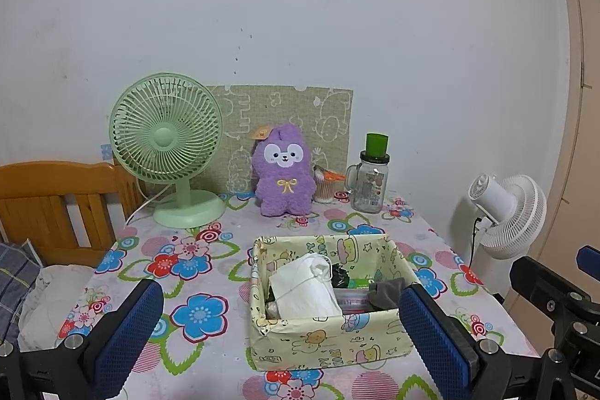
If you stood in front of the camera looking at it, would the green desk fan be on your left?
Answer: No.
If the green desk fan is nudged a bit to the right in the camera view, does the horizontal gap between it and the purple plush toy shrink?
Answer: Yes.
